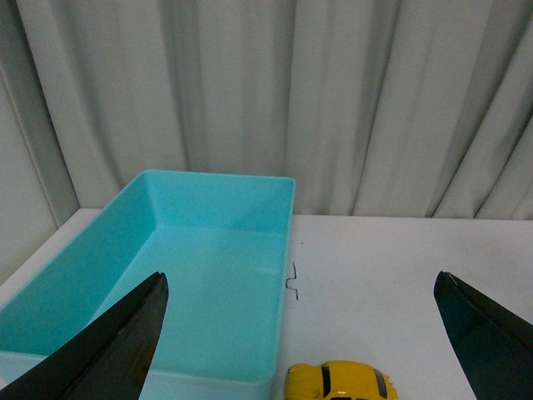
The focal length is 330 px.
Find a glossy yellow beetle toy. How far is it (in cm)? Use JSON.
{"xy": [340, 381], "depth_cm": 29.8}
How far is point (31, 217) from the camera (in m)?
0.51
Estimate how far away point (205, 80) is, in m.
0.47
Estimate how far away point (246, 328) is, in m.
0.39
